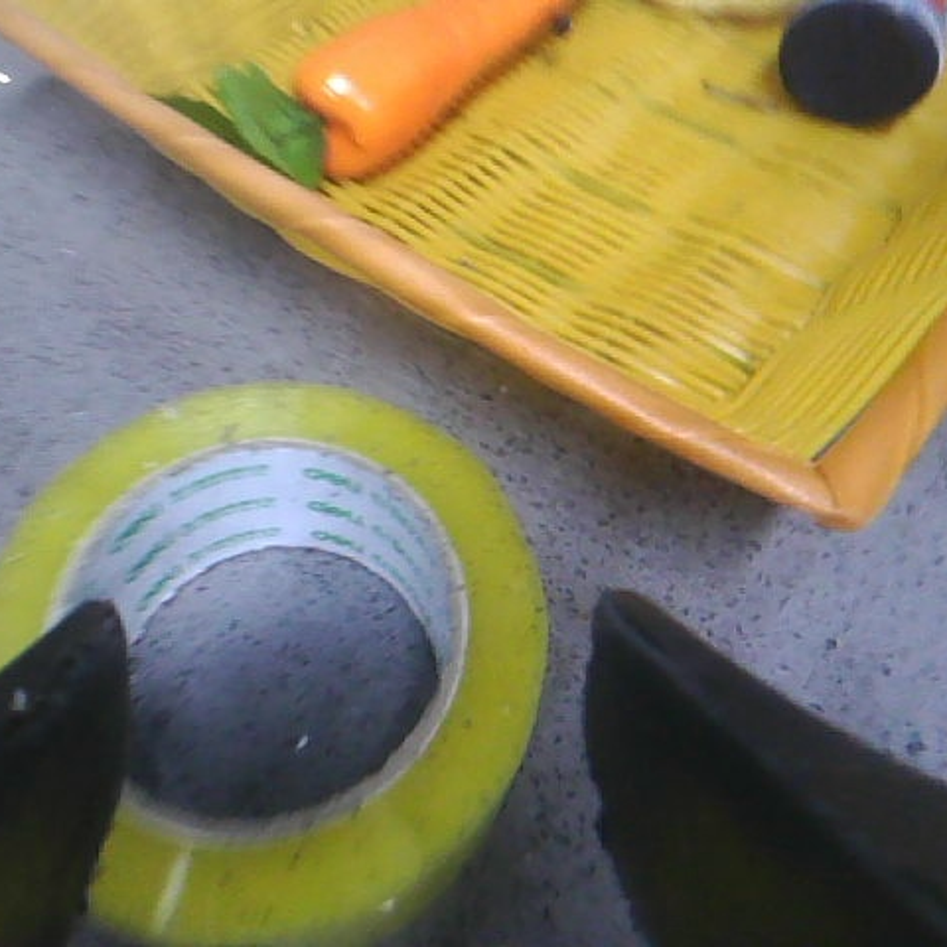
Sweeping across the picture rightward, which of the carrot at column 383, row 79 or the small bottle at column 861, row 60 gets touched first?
The carrot

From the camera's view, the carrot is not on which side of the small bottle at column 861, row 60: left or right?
Right

